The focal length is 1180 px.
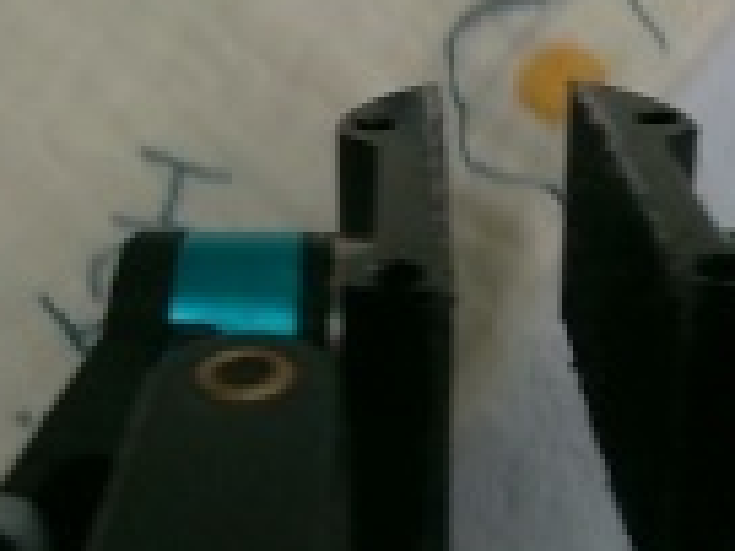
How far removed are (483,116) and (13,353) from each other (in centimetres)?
5.6

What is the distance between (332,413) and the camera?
65 mm

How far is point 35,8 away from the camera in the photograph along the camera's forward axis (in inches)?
5.24

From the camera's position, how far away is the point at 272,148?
0.128m

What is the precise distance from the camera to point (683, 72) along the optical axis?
13.4 centimetres

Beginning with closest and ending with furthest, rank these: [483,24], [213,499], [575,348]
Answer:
[213,499]
[575,348]
[483,24]

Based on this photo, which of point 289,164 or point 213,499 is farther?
point 289,164

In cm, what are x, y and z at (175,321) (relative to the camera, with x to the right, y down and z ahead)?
(-1.3, 0.3, 7.9)

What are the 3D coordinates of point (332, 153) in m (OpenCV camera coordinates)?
(-0.004, -0.013, 0.128)

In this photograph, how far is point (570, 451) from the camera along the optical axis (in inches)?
4.64

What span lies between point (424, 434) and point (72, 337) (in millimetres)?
55

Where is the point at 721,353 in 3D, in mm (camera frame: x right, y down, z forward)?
(22, 5, 74)

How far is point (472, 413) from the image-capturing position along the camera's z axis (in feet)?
0.390

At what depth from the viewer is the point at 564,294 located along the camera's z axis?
109 millimetres

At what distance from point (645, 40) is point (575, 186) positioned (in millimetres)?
44

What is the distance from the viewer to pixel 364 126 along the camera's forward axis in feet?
0.314

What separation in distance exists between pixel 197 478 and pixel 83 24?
8.6 centimetres

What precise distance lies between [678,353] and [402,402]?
0.018 metres

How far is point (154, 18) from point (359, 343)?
0.072 m

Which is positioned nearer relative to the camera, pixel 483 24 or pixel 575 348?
pixel 575 348

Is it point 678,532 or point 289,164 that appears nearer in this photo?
point 678,532

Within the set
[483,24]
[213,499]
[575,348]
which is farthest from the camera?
[483,24]

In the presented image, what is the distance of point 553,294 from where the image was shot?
0.123 meters
